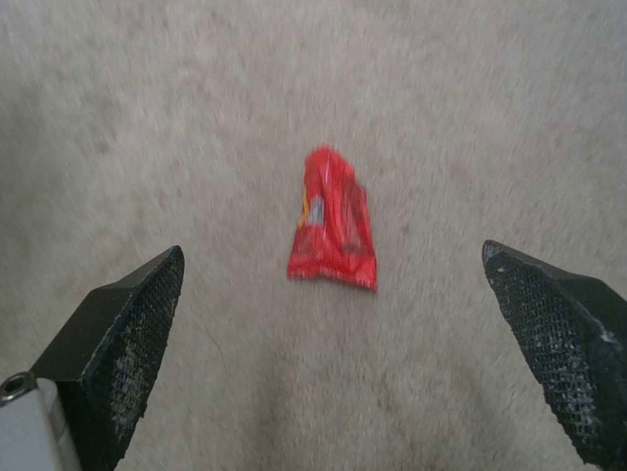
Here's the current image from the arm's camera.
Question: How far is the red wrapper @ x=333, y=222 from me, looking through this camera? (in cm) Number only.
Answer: 22.1

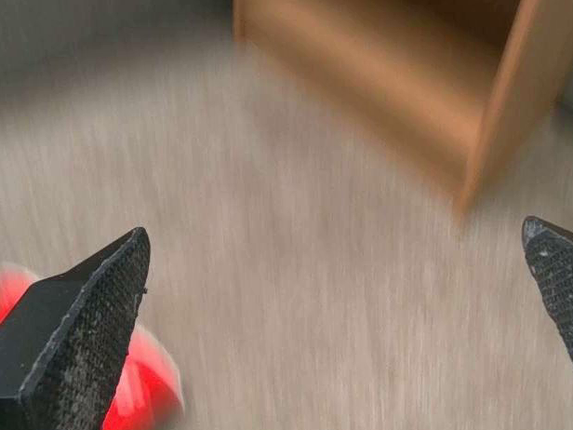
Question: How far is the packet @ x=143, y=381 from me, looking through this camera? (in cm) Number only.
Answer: 29.4

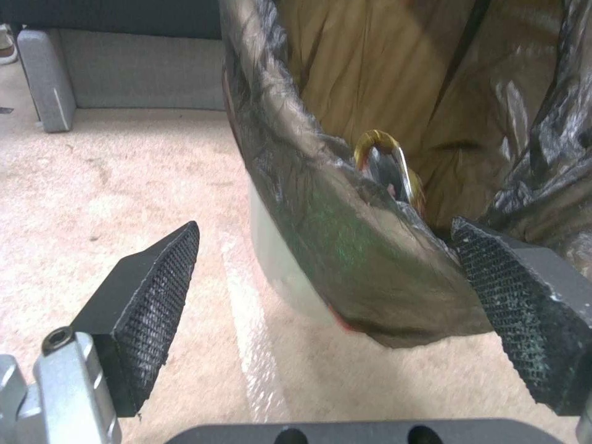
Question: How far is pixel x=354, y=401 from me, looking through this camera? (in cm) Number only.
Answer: 36.9

